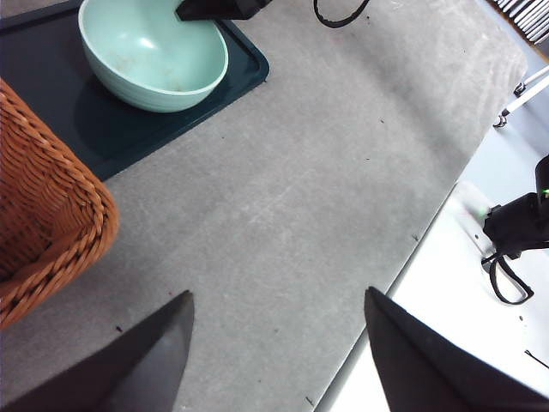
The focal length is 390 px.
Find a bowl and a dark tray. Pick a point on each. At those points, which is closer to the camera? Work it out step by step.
Bowl: pixel (160, 62), depth ~ 38.2 cm
Dark tray: pixel (109, 133), depth ~ 33.3 cm
Depths: 33.3 < 38.2
Answer: dark tray
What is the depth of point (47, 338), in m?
0.258
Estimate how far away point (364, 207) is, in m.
0.435
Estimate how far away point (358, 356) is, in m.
0.355
